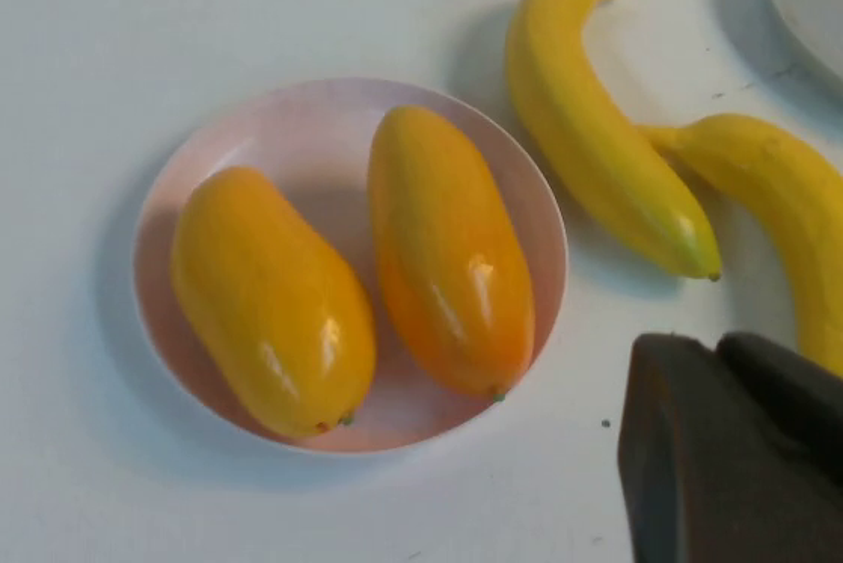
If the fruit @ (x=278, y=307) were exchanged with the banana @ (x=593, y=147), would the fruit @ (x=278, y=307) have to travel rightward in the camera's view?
Yes.
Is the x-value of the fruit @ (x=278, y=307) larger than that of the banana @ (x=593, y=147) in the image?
No.
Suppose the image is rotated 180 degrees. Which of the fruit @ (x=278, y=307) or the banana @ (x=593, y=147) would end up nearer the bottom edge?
The banana.
